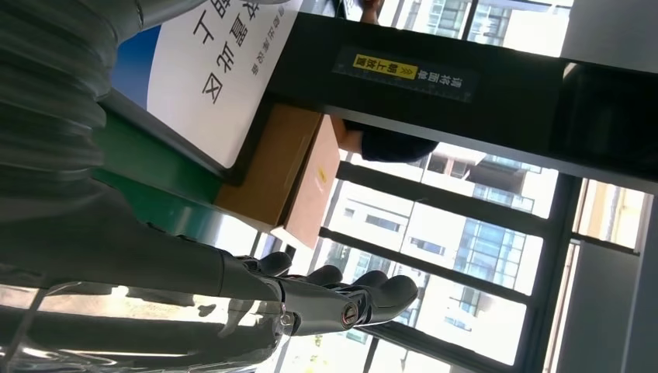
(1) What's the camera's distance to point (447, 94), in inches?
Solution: Maybe 18.5 inches.
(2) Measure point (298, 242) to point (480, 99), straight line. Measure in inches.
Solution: 14.5 inches
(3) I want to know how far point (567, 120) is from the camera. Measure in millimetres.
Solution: Around 436 millimetres.
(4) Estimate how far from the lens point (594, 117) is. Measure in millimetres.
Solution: Roughly 430 millimetres.
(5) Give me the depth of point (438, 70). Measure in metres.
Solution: Roughly 0.481 metres from the viewpoint.
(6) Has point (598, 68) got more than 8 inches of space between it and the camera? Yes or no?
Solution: yes
